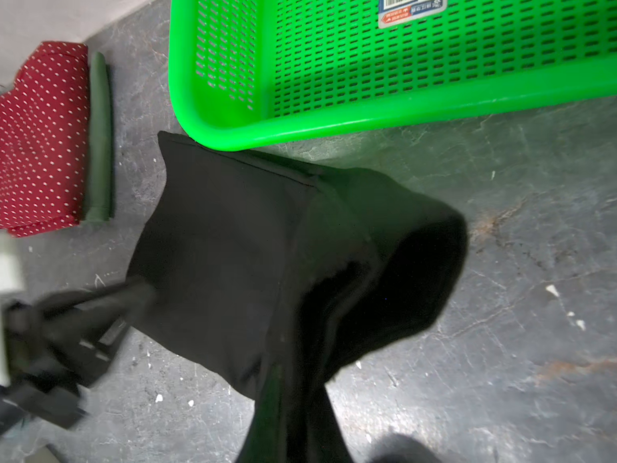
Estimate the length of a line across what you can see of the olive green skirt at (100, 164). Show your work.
Physical size ≈ 23.2 cm
Edges: (97, 223), (106, 63)
Size in the image = √((106 − 97)² + (223 − 63)²) = 160 px
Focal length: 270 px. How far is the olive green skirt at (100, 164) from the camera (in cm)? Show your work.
Depth = focal length × physical size / size in the image = 270 × 23.2 / 160 = 39.1 cm
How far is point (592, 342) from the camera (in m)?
0.18
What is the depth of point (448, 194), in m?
0.22
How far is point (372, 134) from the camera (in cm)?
24.6
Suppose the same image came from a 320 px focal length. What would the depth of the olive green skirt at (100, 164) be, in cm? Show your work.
Depth = focal length × physical size / size in the image = 320 × 23.2 / 160 = 46.4 cm
